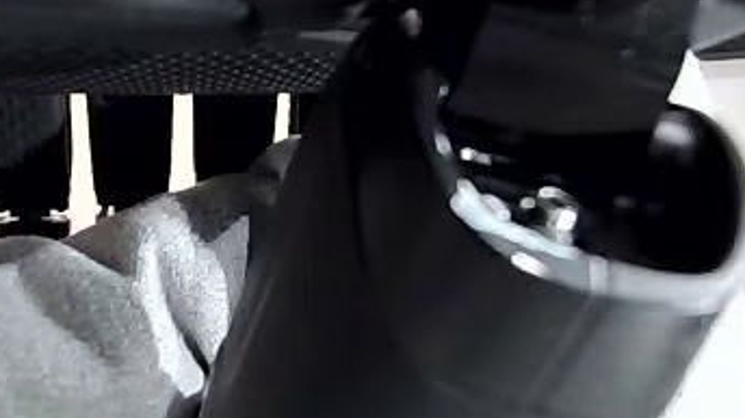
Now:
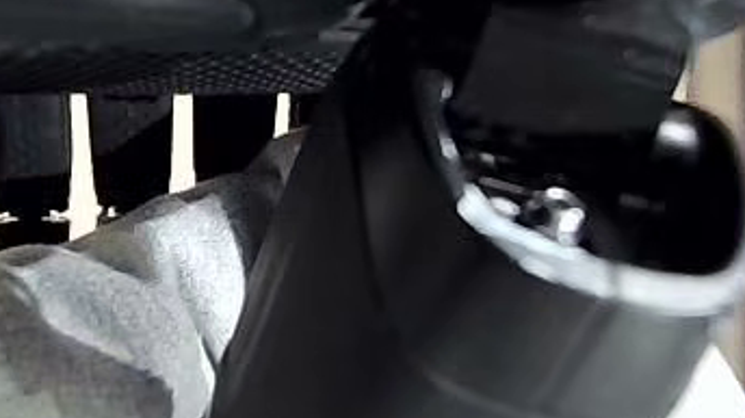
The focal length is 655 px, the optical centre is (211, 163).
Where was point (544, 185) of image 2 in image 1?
on the gripper
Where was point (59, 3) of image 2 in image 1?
on the gripper
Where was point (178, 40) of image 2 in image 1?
on the gripper
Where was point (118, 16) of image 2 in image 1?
on the gripper
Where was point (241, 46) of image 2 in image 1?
on the gripper
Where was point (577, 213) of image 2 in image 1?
on the gripper
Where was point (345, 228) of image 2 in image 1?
on the gripper
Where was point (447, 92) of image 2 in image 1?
on the gripper
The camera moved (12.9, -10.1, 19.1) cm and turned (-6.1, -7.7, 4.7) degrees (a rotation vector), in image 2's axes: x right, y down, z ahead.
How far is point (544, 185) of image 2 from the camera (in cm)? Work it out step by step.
Same point in image 1: it moves with the camera, so can't triangulate
Depth by eye ≈ 7.2 cm
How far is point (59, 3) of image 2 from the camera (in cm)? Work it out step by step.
Same point in image 1: it moves with the camera, so can't triangulate
Depth by eye ≈ 7.0 cm
